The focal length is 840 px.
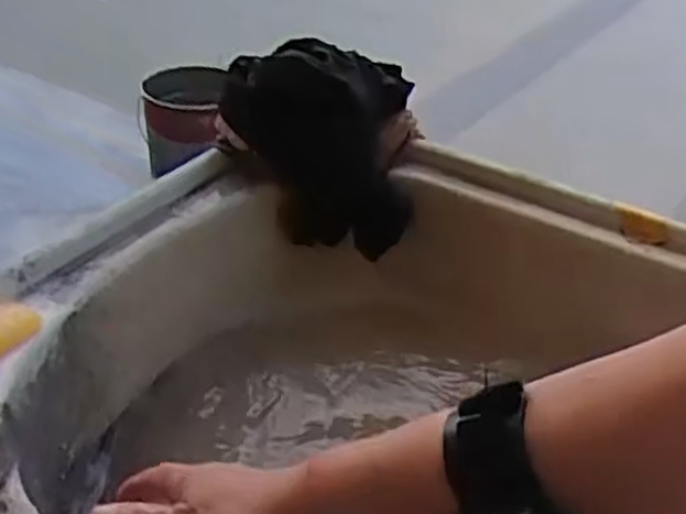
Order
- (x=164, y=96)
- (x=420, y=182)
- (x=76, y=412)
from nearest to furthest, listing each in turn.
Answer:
(x=76, y=412) → (x=420, y=182) → (x=164, y=96)

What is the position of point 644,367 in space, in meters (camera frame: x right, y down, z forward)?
(0.116, 0.042, 0.321)

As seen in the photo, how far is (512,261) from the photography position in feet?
2.541

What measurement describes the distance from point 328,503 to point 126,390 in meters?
0.392

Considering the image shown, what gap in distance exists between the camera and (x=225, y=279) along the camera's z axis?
81.9cm

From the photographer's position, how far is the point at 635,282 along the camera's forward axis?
2.388ft

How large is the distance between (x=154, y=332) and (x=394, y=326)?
9.09 inches

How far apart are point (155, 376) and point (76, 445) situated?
114 mm

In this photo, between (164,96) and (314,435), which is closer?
(314,435)

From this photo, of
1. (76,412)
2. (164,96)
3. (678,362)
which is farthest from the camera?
(164,96)

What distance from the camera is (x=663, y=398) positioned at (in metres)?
0.308

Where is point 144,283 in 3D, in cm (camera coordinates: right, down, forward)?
(-17.2, 2.3, 74.1)

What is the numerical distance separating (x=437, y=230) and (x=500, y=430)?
1.549 ft

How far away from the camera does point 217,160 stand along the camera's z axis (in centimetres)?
78.6

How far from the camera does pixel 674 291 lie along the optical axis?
71.7 centimetres

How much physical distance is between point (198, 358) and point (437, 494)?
49.1 centimetres

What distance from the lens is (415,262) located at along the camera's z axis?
816 millimetres

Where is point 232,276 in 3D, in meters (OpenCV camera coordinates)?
(-0.107, 0.019, 0.823)

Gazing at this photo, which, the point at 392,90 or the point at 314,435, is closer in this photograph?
the point at 314,435

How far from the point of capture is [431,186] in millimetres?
822

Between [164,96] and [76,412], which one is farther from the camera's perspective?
[164,96]

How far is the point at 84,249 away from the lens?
68.6 centimetres

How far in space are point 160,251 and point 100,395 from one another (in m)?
0.137
